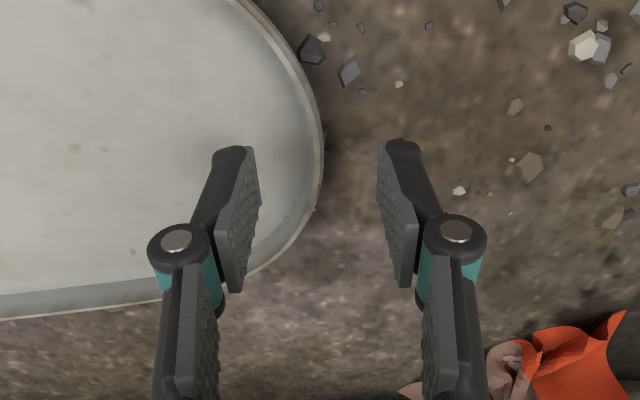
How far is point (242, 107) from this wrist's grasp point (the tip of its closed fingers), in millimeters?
52

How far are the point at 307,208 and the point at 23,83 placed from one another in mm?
116

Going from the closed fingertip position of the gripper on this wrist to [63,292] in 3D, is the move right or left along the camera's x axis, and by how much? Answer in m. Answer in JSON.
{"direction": "left", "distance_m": 0.133}

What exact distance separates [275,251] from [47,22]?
121 mm

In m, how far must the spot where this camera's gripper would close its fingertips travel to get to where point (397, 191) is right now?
0.030

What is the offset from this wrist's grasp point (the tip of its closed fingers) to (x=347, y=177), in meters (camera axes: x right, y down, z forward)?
(0.013, -0.009, 0.050)

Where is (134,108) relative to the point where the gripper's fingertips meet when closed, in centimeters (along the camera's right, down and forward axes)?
(-7.1, -3.4, 2.6)

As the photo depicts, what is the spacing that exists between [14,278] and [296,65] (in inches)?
7.59

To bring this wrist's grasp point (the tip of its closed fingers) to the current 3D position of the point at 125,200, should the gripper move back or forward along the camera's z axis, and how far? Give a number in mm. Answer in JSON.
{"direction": "forward", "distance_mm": 53}

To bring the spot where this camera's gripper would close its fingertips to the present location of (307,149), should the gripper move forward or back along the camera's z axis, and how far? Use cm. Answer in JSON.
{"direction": "forward", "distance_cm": 3.3}

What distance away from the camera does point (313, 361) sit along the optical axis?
0.904ft

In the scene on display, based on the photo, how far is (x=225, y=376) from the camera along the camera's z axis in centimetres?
28.6

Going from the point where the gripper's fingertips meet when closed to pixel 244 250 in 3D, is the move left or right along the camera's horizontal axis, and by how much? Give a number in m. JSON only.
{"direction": "left", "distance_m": 0.022}

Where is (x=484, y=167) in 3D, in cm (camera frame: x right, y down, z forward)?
(7.2, -1.4, 18.4)

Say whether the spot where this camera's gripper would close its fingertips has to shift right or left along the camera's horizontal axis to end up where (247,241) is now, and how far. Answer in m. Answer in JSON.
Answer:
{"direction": "left", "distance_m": 0.021}

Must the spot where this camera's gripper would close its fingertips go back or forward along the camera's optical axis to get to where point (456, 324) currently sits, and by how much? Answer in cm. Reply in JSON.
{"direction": "back", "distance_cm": 5.5}

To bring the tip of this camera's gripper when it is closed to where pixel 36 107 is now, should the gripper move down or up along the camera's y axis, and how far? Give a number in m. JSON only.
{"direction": "up", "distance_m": 0.035}

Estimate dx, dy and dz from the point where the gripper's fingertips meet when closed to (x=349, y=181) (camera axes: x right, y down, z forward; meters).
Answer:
(0.014, -0.007, 0.052)

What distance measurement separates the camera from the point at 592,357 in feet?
0.883

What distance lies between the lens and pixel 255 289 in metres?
0.232
